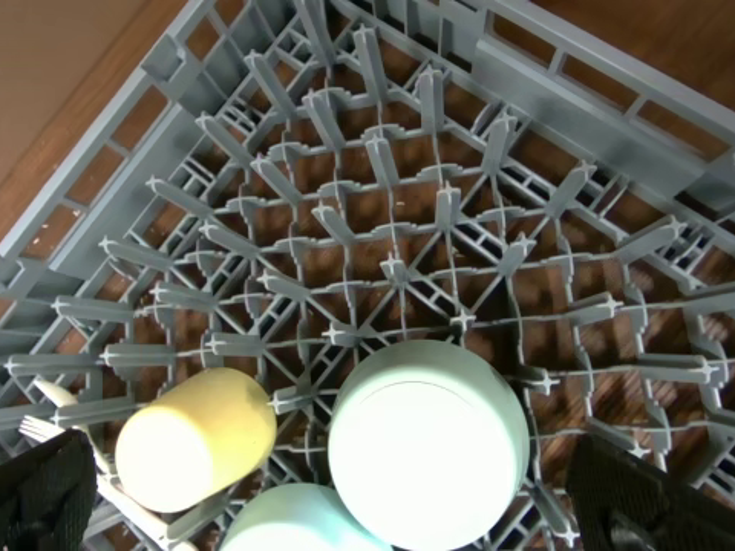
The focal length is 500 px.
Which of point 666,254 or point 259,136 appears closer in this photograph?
point 666,254

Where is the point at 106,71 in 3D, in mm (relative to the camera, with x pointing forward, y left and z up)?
(444, 244, 191)

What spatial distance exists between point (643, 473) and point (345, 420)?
0.670 feet

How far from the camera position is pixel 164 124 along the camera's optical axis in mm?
366

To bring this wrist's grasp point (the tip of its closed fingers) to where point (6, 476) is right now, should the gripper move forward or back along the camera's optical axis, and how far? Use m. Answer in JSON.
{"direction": "back", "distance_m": 0.026}

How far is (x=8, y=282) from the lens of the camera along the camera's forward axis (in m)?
0.340

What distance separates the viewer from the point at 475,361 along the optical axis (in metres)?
0.287

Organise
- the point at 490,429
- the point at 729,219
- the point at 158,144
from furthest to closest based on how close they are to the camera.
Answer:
the point at 158,144
the point at 729,219
the point at 490,429

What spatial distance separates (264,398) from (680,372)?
0.237m

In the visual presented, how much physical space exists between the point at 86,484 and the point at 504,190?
336 millimetres

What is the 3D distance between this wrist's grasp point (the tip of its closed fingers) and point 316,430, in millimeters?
273

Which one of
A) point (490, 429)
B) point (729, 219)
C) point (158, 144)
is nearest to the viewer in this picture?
point (490, 429)

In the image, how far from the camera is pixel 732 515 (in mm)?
68

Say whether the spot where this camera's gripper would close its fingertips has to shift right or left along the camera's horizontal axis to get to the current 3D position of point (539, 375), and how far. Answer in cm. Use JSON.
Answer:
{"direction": "right", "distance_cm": 10.8}

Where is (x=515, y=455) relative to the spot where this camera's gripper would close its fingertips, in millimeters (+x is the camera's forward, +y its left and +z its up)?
(167, -83, -58)

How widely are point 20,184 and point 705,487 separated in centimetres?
58.9

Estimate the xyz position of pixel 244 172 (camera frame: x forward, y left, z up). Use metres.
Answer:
(0.399, 0.101, 0.084)

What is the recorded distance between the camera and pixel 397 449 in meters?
0.261

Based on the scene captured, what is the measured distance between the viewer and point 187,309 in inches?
15.25

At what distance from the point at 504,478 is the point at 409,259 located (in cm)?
16.5

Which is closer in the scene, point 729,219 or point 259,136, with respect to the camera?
point 729,219

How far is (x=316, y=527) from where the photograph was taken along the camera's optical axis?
275mm

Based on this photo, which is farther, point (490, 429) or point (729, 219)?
point (729, 219)

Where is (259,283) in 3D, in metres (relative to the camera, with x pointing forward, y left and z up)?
(0.381, 0.084, -0.007)

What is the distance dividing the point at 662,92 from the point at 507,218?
11.7cm

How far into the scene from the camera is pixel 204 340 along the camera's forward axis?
0.377m

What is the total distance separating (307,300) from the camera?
0.371m
